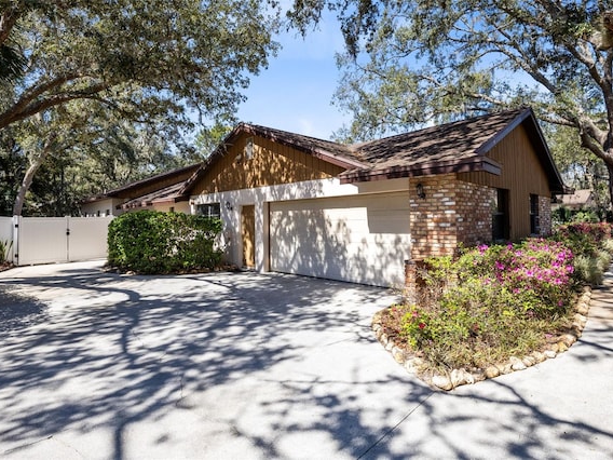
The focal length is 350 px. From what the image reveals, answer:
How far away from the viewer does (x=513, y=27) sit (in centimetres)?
1399

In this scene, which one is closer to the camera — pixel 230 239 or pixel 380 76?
pixel 230 239

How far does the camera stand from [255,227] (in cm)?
1162

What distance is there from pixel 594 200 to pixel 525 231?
30.6 metres

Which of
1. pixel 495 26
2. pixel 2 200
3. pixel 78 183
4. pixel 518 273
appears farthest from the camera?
pixel 78 183

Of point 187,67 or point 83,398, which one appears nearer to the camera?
point 83,398

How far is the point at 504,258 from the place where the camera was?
19.2 feet

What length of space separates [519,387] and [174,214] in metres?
10.1

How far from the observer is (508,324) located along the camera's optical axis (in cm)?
438

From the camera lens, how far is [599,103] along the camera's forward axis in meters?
22.1

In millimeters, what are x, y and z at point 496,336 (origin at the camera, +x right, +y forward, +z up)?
(2238, 4207, -1252)

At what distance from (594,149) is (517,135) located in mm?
12061

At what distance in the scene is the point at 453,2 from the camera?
10213mm

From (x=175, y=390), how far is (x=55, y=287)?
735cm

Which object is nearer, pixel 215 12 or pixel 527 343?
pixel 527 343

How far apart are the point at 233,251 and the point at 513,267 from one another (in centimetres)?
868

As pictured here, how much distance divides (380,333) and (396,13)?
28.2 feet

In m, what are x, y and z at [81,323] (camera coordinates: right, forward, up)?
(-3.78, 5.81, -1.57)

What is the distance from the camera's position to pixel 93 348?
4.69 metres

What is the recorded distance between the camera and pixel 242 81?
9.36 metres

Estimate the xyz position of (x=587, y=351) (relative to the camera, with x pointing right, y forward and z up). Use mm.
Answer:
(3361, 4306, -1454)

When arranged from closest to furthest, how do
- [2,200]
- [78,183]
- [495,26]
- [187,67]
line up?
[187,67]
[495,26]
[2,200]
[78,183]

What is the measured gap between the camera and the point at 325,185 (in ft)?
30.6
